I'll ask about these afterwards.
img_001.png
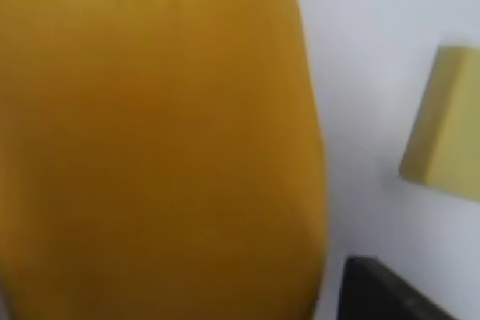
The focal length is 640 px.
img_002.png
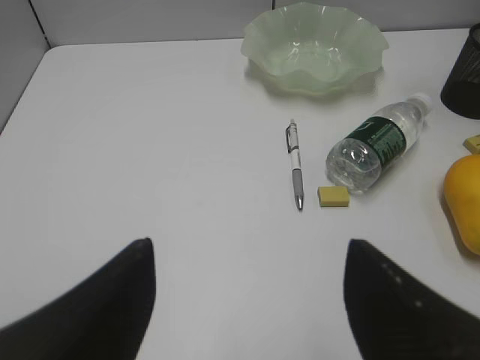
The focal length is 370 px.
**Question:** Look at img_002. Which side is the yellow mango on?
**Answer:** right

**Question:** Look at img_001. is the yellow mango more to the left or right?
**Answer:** left

